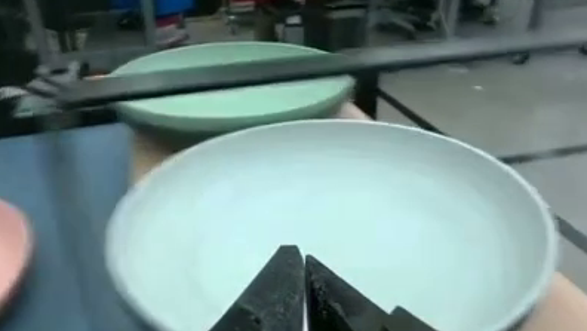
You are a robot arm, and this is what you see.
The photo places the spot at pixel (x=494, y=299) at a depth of 20.4 centimeters.
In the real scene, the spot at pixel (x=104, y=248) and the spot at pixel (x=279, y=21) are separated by 253.0 centimeters, point to point.
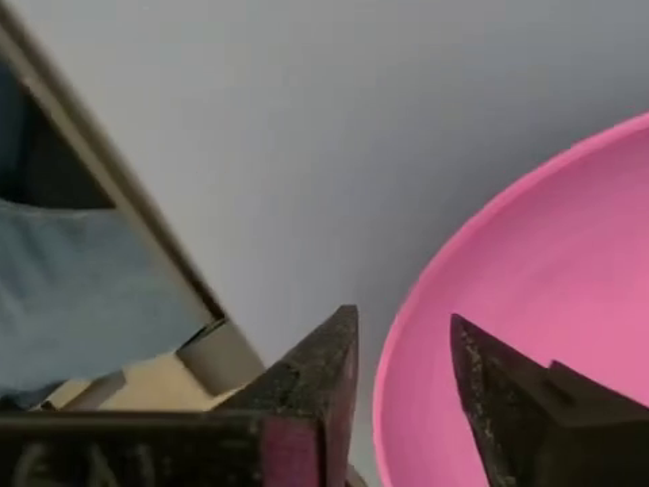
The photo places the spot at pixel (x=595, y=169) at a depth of 11.0 centimeters.
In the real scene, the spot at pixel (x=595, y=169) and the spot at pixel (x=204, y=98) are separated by 12.2 centimeters, point to point.
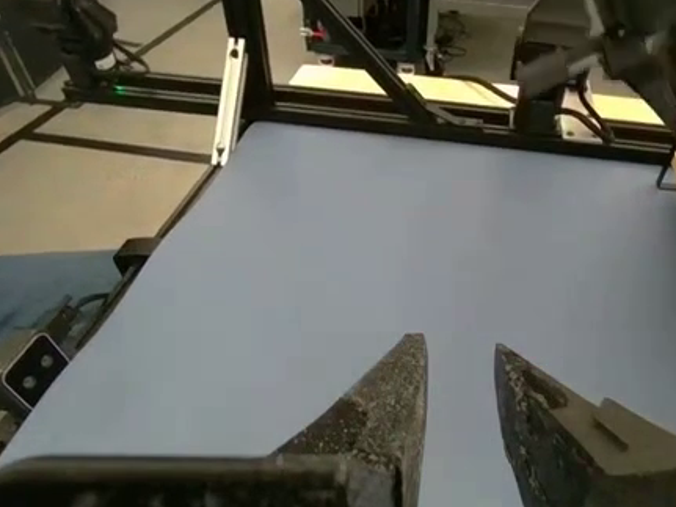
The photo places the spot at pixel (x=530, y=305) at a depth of 42.7 centimeters.
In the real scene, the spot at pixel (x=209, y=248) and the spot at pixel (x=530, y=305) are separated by 30.4 centimeters, point to point.
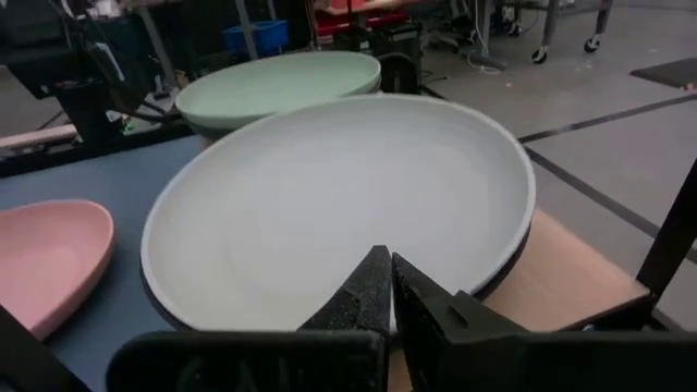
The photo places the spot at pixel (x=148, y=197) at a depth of 35.3 centimeters.
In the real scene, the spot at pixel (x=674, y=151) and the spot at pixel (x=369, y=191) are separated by 220.0 centimeters, point to point.
